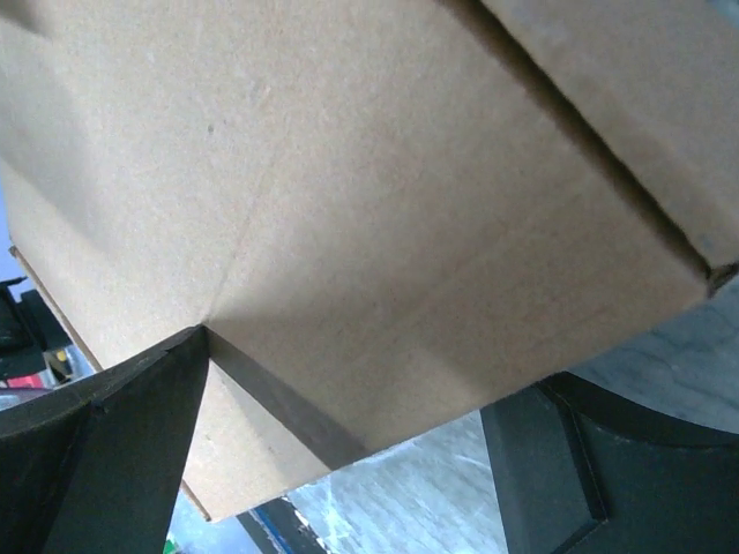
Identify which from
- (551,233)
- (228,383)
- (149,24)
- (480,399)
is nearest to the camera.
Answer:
(551,233)

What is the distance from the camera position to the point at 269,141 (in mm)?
83

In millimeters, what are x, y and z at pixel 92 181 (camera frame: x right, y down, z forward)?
(-87, -30, 156)

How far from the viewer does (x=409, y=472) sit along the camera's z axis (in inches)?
8.36

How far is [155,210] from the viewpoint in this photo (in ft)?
0.432

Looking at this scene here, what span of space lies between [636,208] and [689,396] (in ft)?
0.291

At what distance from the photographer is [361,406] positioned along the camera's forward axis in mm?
107

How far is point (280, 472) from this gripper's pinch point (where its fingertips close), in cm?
4.8

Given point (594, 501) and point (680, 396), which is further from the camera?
point (680, 396)

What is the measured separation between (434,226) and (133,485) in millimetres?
81

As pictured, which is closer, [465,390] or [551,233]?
[551,233]

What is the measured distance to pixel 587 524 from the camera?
0.075 meters

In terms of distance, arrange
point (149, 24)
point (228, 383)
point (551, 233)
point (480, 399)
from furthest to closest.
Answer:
point (228, 383) → point (149, 24) → point (480, 399) → point (551, 233)

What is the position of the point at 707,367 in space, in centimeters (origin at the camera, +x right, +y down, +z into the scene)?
(7.3, 2.0, 10.9)

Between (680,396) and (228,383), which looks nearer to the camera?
(680,396)

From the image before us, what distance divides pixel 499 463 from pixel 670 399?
43mm

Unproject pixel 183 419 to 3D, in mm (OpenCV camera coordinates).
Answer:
(-48, 36, 127)

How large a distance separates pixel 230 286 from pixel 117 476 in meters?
0.047

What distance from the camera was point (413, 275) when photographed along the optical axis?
2.83 inches

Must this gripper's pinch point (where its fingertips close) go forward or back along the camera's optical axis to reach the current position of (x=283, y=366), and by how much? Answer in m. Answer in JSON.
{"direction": "back", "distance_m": 0.028}

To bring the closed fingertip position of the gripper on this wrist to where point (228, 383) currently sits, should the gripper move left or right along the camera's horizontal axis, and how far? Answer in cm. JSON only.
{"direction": "left", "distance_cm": 3.4}

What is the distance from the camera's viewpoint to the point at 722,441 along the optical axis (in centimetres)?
6.3

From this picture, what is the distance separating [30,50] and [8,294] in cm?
37.9

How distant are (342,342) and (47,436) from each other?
0.161ft

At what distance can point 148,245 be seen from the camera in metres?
0.145

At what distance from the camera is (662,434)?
0.225ft

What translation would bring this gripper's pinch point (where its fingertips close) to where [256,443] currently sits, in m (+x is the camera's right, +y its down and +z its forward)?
(-0.027, 0.035, 0.008)
